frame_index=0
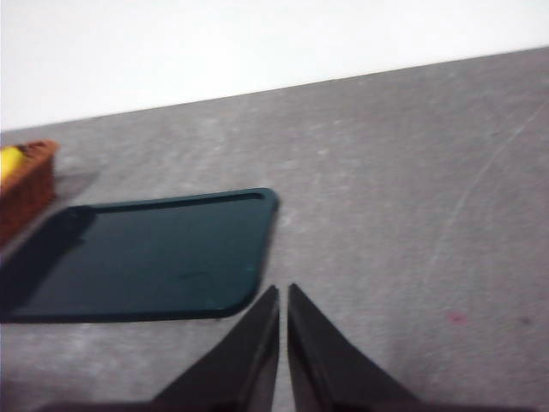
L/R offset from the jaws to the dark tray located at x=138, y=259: 13 cm left.
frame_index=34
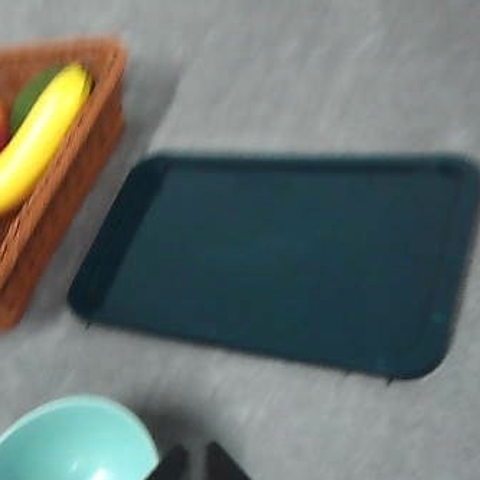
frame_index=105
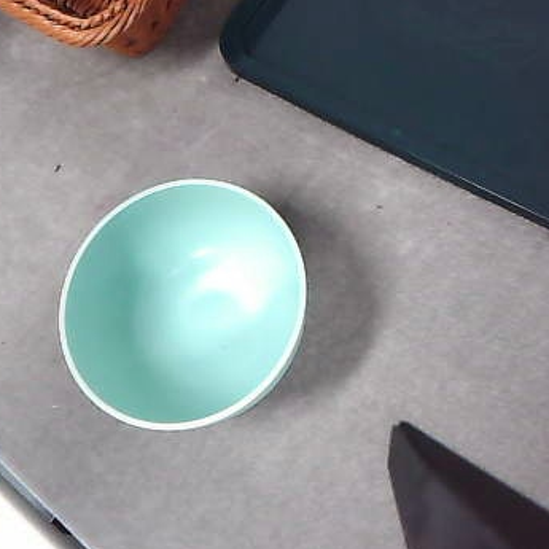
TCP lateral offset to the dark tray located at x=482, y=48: 15 cm right.
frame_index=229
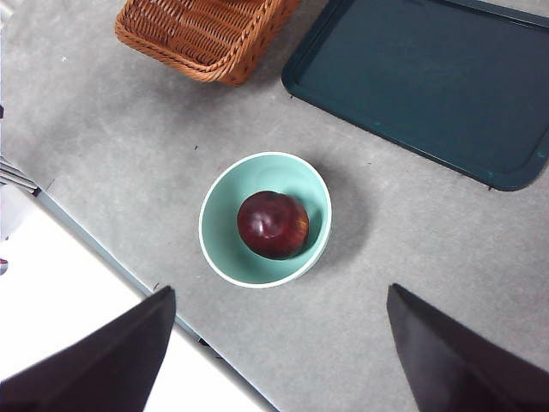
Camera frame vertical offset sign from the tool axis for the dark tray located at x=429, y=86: Up.
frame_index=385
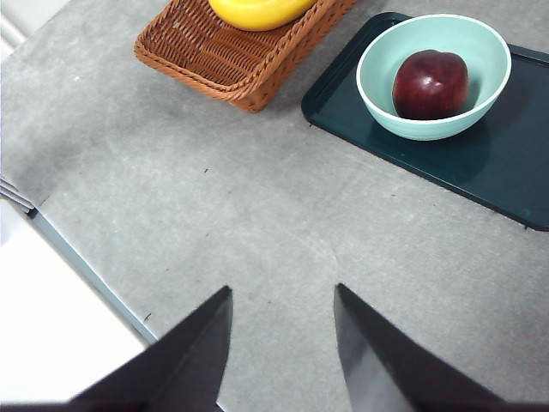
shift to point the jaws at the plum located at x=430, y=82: 12 cm right / 5 cm up.
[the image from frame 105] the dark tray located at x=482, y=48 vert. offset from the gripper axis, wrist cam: 5 cm up.
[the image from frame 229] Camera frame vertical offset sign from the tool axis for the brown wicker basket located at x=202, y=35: Up.
